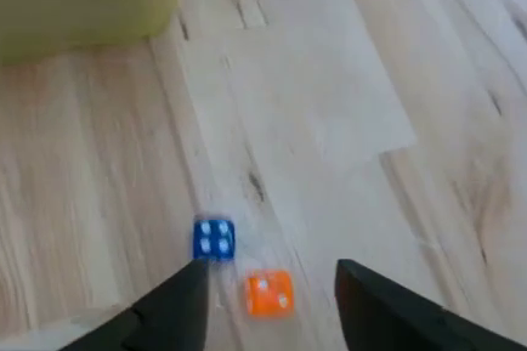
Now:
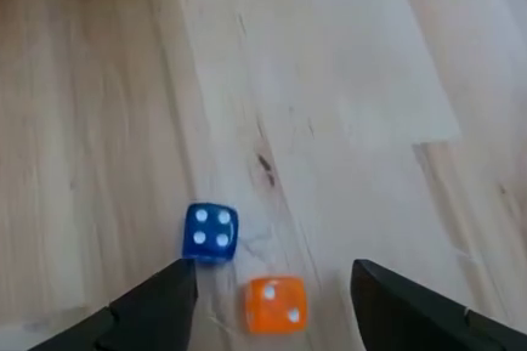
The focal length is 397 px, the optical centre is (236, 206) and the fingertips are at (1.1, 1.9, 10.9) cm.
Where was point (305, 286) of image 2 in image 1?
[292, 276]
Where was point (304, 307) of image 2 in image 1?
[291, 294]
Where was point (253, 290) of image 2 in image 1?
[250, 284]
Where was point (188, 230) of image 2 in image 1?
[196, 239]
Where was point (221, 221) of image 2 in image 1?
[222, 230]
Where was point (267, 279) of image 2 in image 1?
[261, 274]
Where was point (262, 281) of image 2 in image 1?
[257, 276]
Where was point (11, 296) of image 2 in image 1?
[61, 300]
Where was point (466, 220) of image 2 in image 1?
[425, 214]
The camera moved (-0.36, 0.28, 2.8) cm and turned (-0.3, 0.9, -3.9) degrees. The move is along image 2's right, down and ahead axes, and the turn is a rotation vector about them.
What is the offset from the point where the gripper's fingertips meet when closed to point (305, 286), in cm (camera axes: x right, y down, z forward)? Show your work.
Match in image 1: (292, 276)
Lens distortion: small
With the camera's turn undone = (292, 276) rotated by (0.3, -0.9, 3.9) degrees = (281, 277)
Shift in x = 281 - 305 = -24 px
Pixels from centre = 281 - 236 = 45 px
Depth = (focal length × move right - pixels from centre × move ahead) / shift = (397 × (-0.36) - 45 × 2.8) / (-24) = (-142.92 - 126) / (-24) = -268.92 / (-24) = 11.2 cm
Right of the camera = (x - centre x) × depth / focal length = (305 - 236) × 11.2 / 397 = 1.9 cm
Down from the camera = (y - centre y) × depth / focal length = (286 - 206) × 11.2 / 397 = 2.3 cm
From the fingertips = (right, down, depth) - fingertips = (1.9, 2.3, 11.2) - (1.1, 1.9, 10.9) = (0.8, 0.4, 0.3) cm
Between the fingers? yes
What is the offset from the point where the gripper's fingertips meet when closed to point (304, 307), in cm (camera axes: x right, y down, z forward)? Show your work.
Match in image 1: (291, 294)
Lens distortion: small
With the camera's turn undone = (291, 294) rotated by (0.3, -0.9, 3.9) degrees = (279, 295)
Shift in x = 279 - 304 = -25 px
Pixels from centre = 279 - 236 = 43 px
Depth = (focal length × move right - pixels from centre × move ahead) / shift = (397 × (-0.36) - 43 × 2.8) / (-25) = (-142.92 - 120.4) / (-25) = -263.32 / (-25) = 10.5 cm
Right of the camera = (x - centre x) × depth / focal length = (304 - 236) × 10.5 / 397 = 1.8 cm
Down from the camera = (y - centre y) × depth / focal length = (307 - 206) × 10.5 / 397 = 2.7 cm
From the fingertips = (right, down, depth) - fingertips = (1.8, 2.7, 10.5) - (1.1, 1.9, 10.9) = (0.7, 0.8, -0.4) cm
Between the fingers? yes
